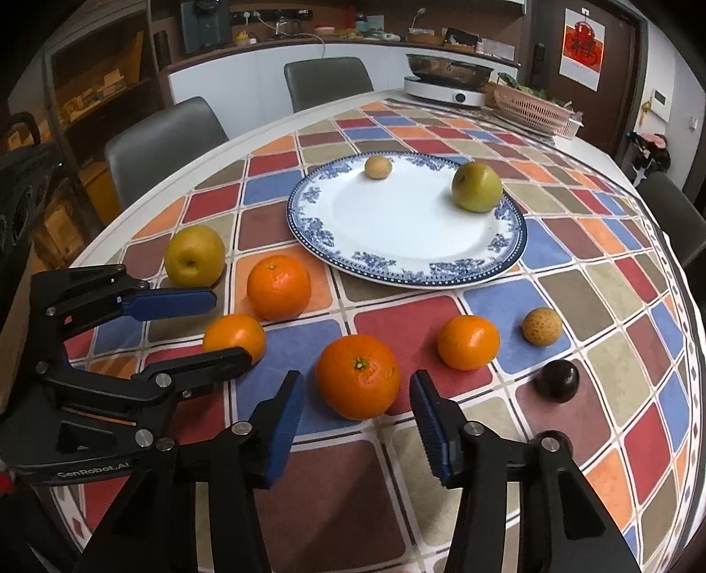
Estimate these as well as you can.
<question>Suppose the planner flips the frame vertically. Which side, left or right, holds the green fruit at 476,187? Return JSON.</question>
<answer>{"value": "right"}</answer>
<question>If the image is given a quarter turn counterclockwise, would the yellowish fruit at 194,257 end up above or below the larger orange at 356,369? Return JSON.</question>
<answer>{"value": "below"}</answer>
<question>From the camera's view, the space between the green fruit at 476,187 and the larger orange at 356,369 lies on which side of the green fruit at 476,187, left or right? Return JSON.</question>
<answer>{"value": "left"}</answer>
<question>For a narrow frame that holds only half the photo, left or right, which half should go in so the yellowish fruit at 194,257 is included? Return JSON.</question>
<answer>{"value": "left"}</answer>
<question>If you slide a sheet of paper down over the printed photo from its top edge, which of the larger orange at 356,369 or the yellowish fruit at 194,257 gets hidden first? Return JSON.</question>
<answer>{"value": "the yellowish fruit"}</answer>
